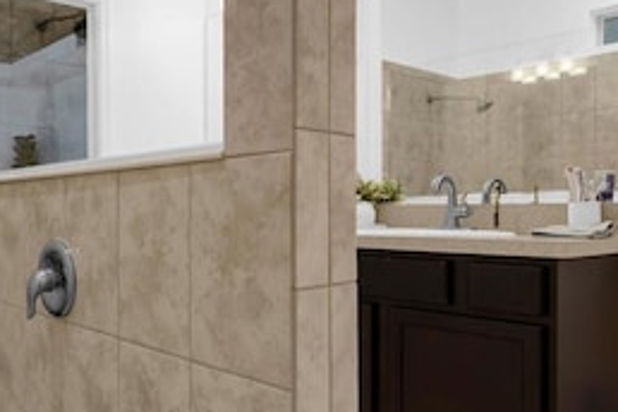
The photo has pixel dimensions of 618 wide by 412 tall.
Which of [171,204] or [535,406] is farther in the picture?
[535,406]

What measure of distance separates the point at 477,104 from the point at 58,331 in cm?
188

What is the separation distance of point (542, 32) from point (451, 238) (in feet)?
3.02

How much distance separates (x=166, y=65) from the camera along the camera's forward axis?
2358 mm

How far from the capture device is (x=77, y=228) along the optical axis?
1.12 m

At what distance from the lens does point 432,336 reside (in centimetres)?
202

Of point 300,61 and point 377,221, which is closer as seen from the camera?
point 300,61

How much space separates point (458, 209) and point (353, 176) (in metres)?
1.71

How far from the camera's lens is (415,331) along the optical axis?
2.05 metres

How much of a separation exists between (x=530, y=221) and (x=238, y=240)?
1757 millimetres

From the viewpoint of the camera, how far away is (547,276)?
1835 mm

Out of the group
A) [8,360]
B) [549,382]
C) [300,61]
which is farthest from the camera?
[549,382]

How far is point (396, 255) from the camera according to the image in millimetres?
2089

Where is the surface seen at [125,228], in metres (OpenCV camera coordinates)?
(-0.31, 0.04, 1.01)

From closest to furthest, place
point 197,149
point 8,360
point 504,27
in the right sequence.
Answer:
point 197,149, point 8,360, point 504,27

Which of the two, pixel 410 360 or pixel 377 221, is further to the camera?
pixel 377 221

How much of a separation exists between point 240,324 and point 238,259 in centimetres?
9

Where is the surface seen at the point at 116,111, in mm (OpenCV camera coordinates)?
(-774, -381, 2383)

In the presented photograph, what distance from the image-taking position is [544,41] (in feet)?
8.00

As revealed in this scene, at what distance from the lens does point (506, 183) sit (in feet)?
8.13

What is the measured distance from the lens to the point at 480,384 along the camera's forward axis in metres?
1.93

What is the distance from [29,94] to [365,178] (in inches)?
56.1

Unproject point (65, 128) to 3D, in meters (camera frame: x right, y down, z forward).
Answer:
(-0.90, -0.29, 2.16)
